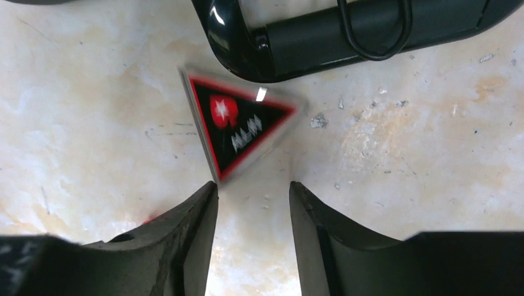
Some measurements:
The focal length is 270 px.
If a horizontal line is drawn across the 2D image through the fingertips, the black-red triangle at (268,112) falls above it.
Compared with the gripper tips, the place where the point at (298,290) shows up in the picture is lower.
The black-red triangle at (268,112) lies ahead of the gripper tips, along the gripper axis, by 2.7 cm.
